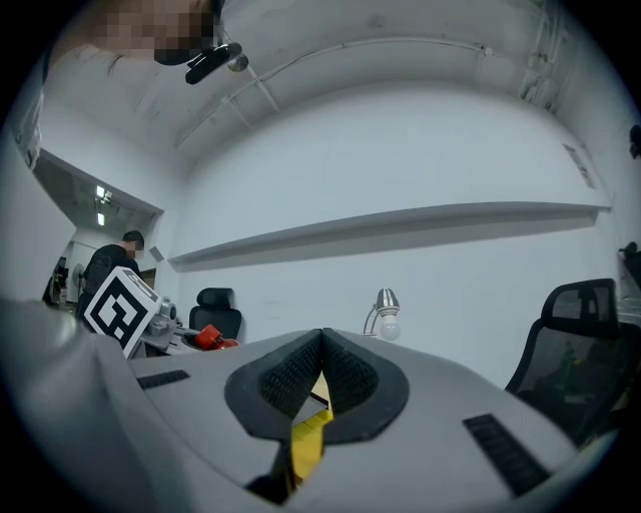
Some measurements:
I need the actual distance from the spot at pixel (280, 156) to the spot at pixel (241, 311), not the on-screen one. Give it in centimeters. No need to be exact. Leave out the unit.
126
I need the actual distance from the spot at pixel (342, 170) to the spot at pixel (407, 237), not the on-screen one. Give it in centimeters. No need to be exact. Leave out the unit.
56
I need the actual distance from the spot at pixel (359, 280) to the spot at pixel (193, 203), not the on-screen one. Give it in centimeters. No need to be exact. Leave out the unit.
201
Does the gap between the lens and the spot at pixel (241, 311) exceed 200 centimetres?
no
Report the depth value at the spot at pixel (193, 203). Give it in centimeters. No need to be exact. Leave out the unit.
146
The spot at pixel (280, 156) or the spot at pixel (423, 144): which one is farther away from the camera?
spot at pixel (280, 156)
camera to the spot at pixel (342, 170) distance pls
Give it in centimeters. No need to be exact. Leave out the unit.
86
The spot at pixel (359, 280) is less than 50 centimetres from camera, true?
no
